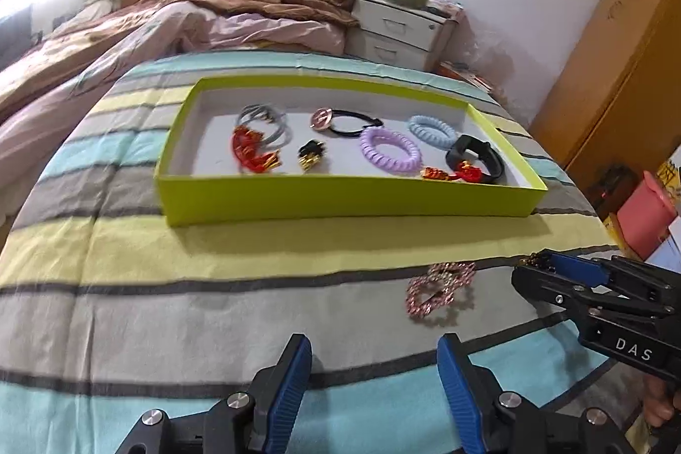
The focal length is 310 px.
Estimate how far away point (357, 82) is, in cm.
25.7
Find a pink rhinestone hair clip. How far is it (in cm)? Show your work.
Pixel: (442, 280)
Endpoints: (428, 269), (450, 303)
Apparent size = sqrt((450 - 428)**2 + (303 - 269)**2) = 40 px
True size ~ 2.4 cm
Distance from the camera = focal length * true size / apparent size = 310 * 2.4 / 40 = 18.6 cm
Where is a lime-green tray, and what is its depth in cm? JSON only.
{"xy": [190, 199], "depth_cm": 13.4}
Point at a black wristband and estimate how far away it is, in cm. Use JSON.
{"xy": [467, 143], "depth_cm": 26.1}
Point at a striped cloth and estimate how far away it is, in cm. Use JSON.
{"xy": [378, 437], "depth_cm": 11.3}
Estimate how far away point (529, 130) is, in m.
1.459
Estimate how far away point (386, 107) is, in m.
0.283
